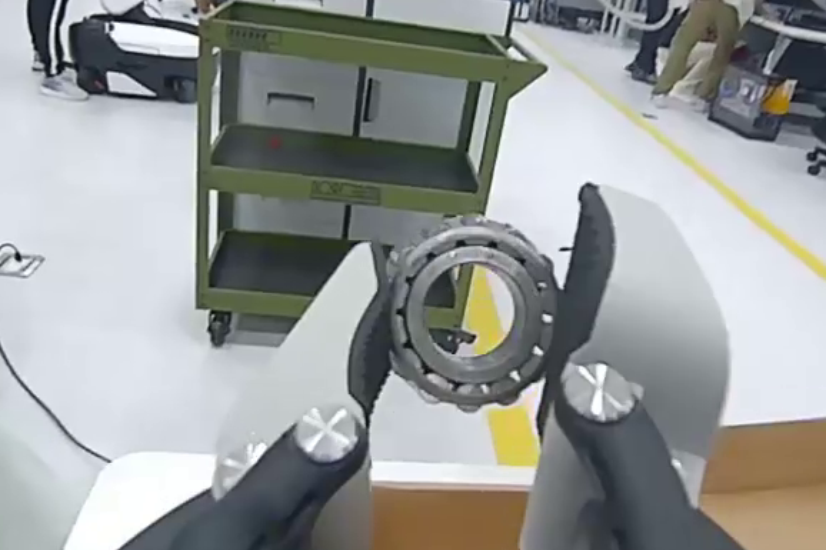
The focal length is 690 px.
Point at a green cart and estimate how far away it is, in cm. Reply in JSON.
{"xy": [377, 125], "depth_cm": 171.9}
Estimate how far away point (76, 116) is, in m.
2.851
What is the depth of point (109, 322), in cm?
167.0
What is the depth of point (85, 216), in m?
2.124
